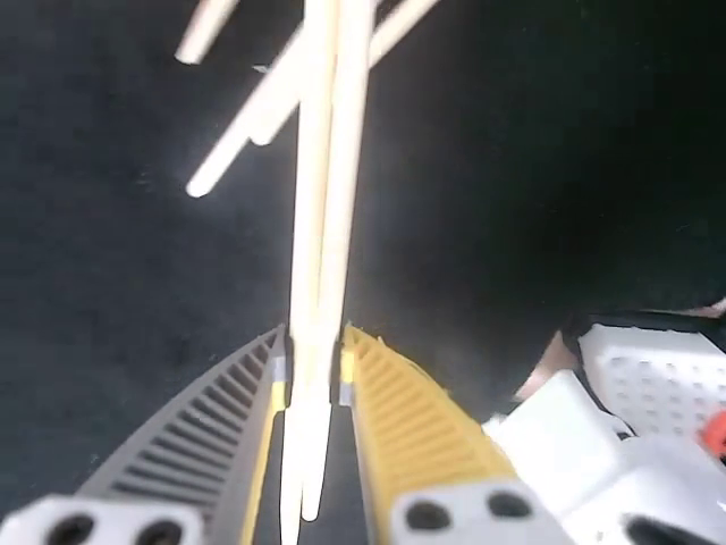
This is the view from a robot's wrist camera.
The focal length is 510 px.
The nearer to the camera, of the spot at pixel 277,487 and the spot at pixel 565,239, is the spot at pixel 565,239.
The nearer to the camera, of the spot at pixel 59,140 and the spot at pixel 204,309, is the spot at pixel 59,140.
The real-world distance between the spot at pixel 20,327 and the spot at pixel 482,305 is approximately 170 mm.
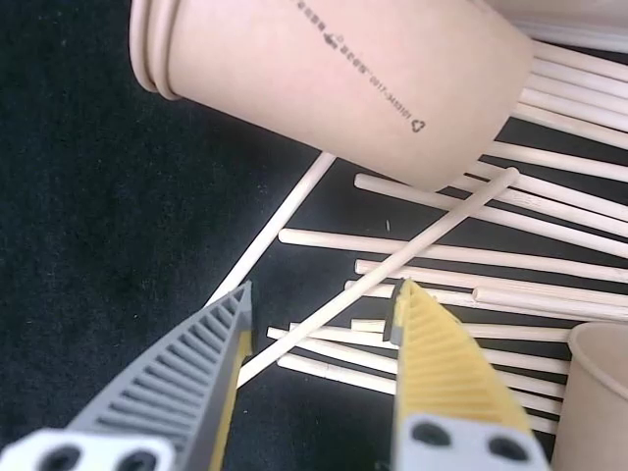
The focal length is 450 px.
The real-world distance between the spot at pixel 65,166 and the spot at pixel 299,300 is approximately 104 mm.
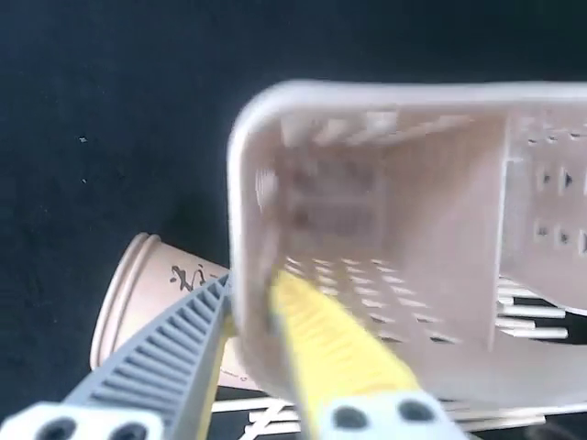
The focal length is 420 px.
The real-world distance between the spot at pixel 240,415 and the spot at pixel 27,35 is approximately 270 mm.
